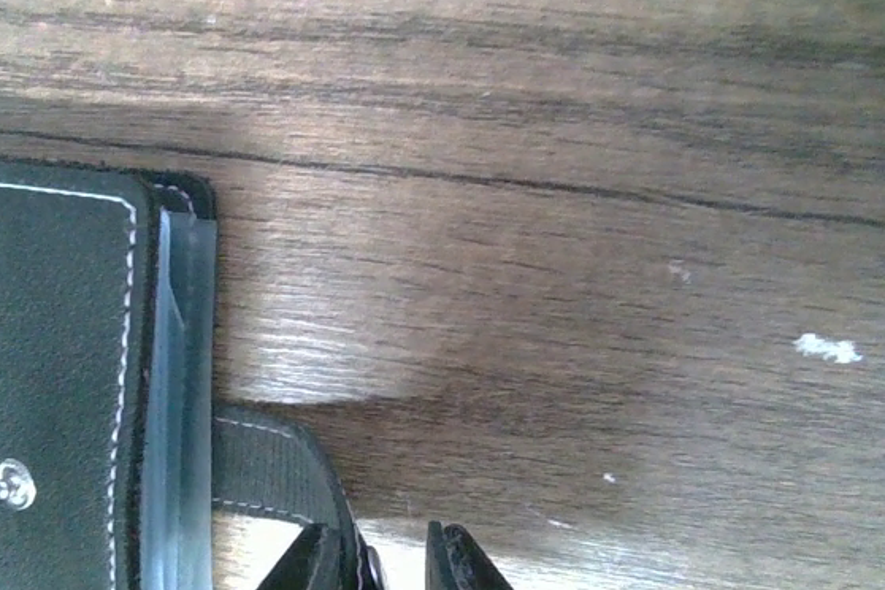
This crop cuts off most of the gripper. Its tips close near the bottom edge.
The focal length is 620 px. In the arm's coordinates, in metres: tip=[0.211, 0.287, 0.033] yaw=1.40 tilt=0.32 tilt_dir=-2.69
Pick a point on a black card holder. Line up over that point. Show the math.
Black card holder: at (16, 279)
Where the gripper would land: (404, 507)
Error right in the picture ≈ -0.056 m
Error up in the picture ≈ 0.043 m
Picture right, in the arm's axes = (cos(yaw), sin(yaw)) = (cos(1.40), sin(1.40)) = (0.170, 0.985)
Picture up, in the arm's axes = (-sin(yaw), cos(yaw)) = (-0.985, 0.170)
Move = error right · picture right + error up · picture up = -0.056 · (0.170, 0.985) + 0.043 · (-0.985, 0.170) = (-0.052, -0.048) m
Goal = tip + move = (0.211, 0.287) + (-0.052, -0.048) = (0.159, 0.239) m
Distance to move = √((-0.052)² + (-0.048)²) = 0.071 m
Already lined up (within 0.02 m)? 0.071 ≥ 0.02, so no
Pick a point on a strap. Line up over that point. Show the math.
Strap: at (273, 473)
Where the gripper would land: (404, 507)
Error right in the picture ≈ -0.024 m
Error up in the picture ≈ 0.007 m
Picture right, in the arm's axes = (cos(yaw), sin(yaw)) = (cos(1.40), sin(1.40)) = (0.170, 0.985)
Picture up, in the arm's axes = (-sin(yaw), cos(yaw)) = (-0.985, 0.170)
Move = error right · picture right + error up · picture up = -0.024 · (0.170, 0.985) + 0.007 · (-0.985, 0.170) = (-0.011, -0.022) m
Goal = tip + move = (0.211, 0.287) + (-0.011, -0.022) = (0.200, 0.265) m
Distance to move = √((-0.011)² + (-0.022)²) = 0.025 m
Already lined up (within 0.02 m)? 0.025 ≥ 0.02, so no
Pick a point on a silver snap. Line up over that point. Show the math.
Silver snap: at (13, 481)
Where the gripper would land: (404, 507)
Error right in the picture ≈ -0.061 m
Error up in the picture ≈ 0.010 m
Picture right, in the arm's axes = (cos(yaw), sin(yaw)) = (cos(1.40), sin(1.40)) = (0.170, 0.985)
Picture up, in the arm's axes = (-sin(yaw), cos(yaw)) = (-0.985, 0.170)
Move = error right · picture right + error up · picture up = -0.061 · (0.170, 0.985) + 0.010 · (-0.985, 0.170) = (-0.020, -0.058) m
Goal = tip + move = (0.211, 0.287) + (-0.020, -0.058) = (0.191, 0.229) m
Distance to move = √((-0.020)² + (-0.058)²) = 0.061 m
Already lined up (within 0.02 m)? 0.061 ≥ 0.02, so no
